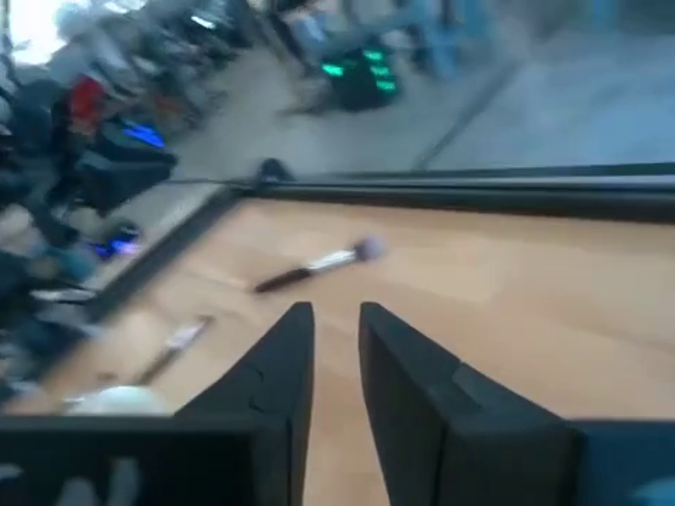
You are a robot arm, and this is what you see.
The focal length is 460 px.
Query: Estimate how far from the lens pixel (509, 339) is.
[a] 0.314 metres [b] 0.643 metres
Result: a
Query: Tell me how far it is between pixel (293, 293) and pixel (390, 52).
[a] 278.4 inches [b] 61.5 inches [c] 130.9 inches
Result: c
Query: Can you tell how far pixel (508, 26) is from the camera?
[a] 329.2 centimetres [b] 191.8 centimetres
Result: a
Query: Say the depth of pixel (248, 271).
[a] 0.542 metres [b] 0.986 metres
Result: a
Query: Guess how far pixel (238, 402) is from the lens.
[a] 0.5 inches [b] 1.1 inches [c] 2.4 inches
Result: c
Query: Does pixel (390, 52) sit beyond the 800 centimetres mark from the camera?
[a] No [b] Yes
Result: a
